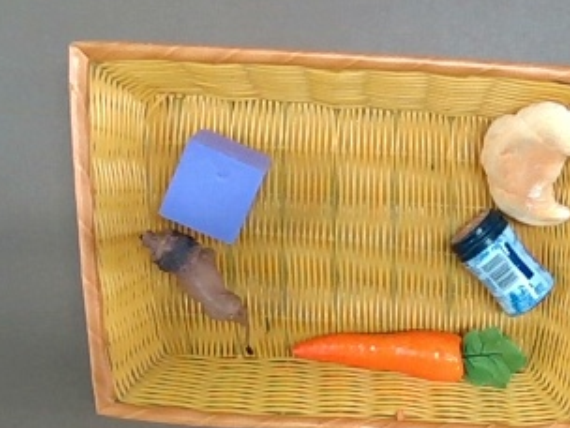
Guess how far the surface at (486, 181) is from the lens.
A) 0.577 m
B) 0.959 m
A)
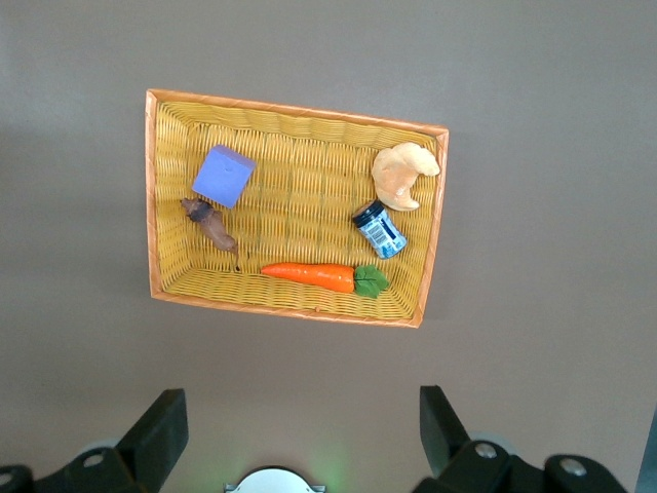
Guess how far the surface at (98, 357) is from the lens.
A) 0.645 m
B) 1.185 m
A)
